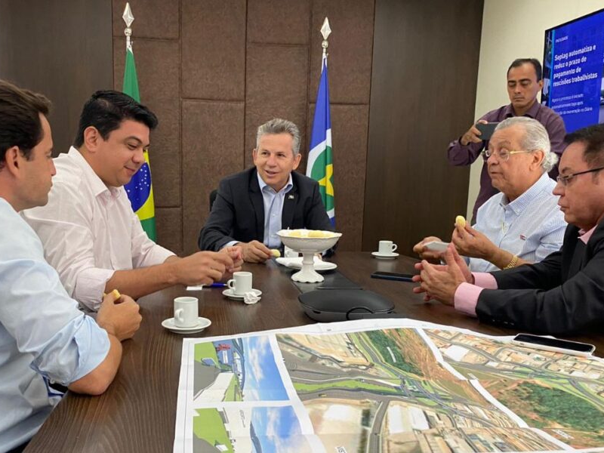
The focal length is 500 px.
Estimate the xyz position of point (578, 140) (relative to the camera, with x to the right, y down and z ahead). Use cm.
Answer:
(80, -25, 147)

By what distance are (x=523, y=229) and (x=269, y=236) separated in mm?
1255

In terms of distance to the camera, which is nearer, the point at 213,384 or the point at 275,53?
the point at 213,384

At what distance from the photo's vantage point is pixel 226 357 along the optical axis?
1005 millimetres

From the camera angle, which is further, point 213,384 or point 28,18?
point 28,18

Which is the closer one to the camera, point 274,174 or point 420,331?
point 420,331

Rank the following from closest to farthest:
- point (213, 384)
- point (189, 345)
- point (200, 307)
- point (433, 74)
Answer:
point (213, 384), point (189, 345), point (200, 307), point (433, 74)

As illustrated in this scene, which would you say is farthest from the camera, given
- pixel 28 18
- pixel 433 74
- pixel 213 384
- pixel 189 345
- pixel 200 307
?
pixel 433 74

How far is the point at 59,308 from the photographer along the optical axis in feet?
2.93

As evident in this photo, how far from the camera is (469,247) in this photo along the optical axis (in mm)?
1926

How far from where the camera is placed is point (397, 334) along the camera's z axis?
1.16 meters

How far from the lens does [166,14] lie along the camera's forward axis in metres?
4.04

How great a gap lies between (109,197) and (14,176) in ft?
2.62

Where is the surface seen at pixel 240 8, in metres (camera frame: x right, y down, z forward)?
(-0.51, -1.81, 4.15)

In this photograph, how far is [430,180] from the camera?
4644 mm

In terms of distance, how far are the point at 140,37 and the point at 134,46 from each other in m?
0.09

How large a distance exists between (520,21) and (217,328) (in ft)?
12.6

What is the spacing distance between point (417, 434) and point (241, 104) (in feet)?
12.6

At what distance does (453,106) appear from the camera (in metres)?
4.57

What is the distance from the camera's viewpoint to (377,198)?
461cm

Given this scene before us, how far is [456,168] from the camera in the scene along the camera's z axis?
4.64m

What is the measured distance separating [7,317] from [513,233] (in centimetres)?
195

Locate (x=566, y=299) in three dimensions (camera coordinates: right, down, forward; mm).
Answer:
(653, 180, 1254)
